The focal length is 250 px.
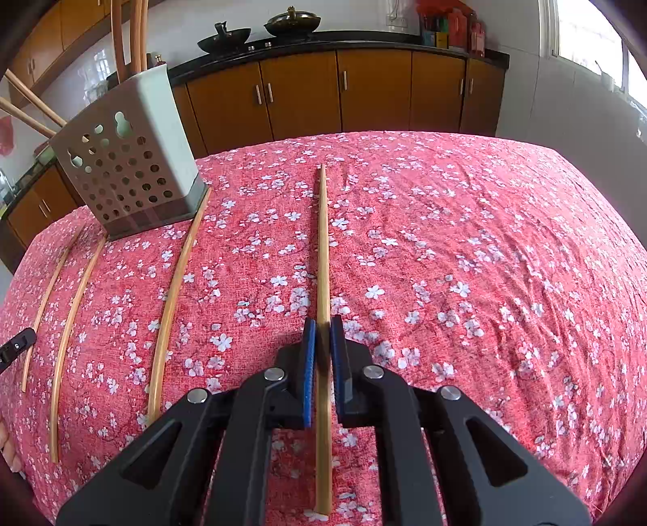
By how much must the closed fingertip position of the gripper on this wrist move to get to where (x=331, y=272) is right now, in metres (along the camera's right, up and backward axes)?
(0.005, 0.031, -0.030)

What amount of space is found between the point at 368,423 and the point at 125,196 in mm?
260

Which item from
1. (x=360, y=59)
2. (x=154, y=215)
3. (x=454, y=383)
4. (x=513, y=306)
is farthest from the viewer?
(x=360, y=59)

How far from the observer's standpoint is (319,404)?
104 millimetres

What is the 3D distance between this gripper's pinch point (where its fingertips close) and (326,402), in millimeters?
38

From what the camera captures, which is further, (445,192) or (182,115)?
(182,115)

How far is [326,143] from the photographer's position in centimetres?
29.2

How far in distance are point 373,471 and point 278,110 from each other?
54.91 inches

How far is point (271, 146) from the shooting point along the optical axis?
0.298m

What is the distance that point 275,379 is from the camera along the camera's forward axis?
71 mm

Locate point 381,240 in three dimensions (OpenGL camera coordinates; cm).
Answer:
(4.2, 1.6, -17.5)

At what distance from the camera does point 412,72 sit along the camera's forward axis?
1018mm

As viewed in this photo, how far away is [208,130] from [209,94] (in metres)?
0.215

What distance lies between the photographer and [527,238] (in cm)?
16.5

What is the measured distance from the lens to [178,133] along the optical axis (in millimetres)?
178

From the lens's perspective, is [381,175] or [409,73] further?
[409,73]

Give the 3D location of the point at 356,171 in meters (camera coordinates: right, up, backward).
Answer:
(0.033, 0.092, -0.240)

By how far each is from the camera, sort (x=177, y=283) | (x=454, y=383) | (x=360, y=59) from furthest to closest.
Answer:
(x=360, y=59)
(x=177, y=283)
(x=454, y=383)

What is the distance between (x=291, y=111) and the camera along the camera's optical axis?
1.140 m

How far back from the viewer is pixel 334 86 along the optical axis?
1.065 meters

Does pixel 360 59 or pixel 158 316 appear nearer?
pixel 158 316

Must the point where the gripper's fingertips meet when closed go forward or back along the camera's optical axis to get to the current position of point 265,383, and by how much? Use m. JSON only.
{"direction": "back", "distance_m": 0.061}

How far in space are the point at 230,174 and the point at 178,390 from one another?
230 millimetres

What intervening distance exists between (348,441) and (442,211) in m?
0.185

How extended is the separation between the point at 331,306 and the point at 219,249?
0.100 metres

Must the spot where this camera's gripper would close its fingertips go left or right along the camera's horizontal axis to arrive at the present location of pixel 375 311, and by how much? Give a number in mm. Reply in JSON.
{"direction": "right", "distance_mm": 28}

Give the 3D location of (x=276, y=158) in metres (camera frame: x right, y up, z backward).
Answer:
(-0.055, 0.124, -0.274)
